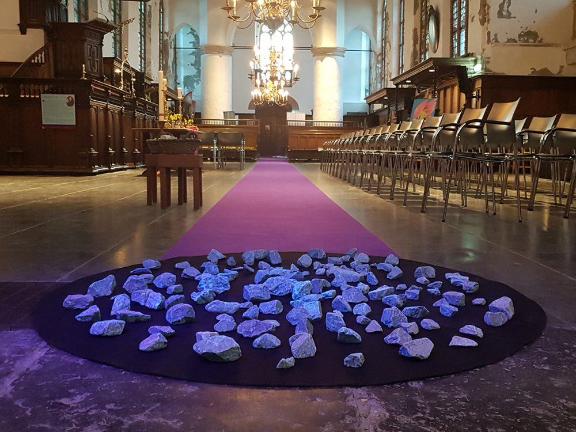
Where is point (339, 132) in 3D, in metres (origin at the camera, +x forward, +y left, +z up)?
(18.65, -1.81, 2.94)

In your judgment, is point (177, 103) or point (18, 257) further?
point (177, 103)

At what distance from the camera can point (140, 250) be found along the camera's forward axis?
8.44ft

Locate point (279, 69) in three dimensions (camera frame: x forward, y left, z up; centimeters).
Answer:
(1736, 29, 479)

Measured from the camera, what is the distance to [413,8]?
16.1m

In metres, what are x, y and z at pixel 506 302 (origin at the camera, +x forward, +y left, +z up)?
(1.57, -0.64, -0.25)

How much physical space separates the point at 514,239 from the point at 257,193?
3.42 m

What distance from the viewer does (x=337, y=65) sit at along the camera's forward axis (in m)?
21.6

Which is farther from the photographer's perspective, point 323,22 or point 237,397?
point 323,22

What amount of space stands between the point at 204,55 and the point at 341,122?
623 centimetres

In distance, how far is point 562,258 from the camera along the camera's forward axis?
247 centimetres

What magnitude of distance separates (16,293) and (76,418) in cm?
100

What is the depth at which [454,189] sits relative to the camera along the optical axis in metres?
6.61

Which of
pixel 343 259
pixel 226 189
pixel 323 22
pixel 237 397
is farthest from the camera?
pixel 323 22

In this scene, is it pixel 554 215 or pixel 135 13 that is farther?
pixel 135 13

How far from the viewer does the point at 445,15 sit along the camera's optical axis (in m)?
13.0

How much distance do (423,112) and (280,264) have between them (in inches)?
421

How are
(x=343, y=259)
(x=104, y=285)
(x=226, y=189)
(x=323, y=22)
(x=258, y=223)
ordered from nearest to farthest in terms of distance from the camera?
(x=104, y=285) < (x=343, y=259) < (x=258, y=223) < (x=226, y=189) < (x=323, y=22)

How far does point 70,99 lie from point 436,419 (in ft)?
30.8

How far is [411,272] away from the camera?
210 centimetres

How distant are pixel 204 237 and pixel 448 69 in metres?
10.1

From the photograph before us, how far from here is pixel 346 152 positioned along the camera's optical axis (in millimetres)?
8801

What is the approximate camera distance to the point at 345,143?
897 cm
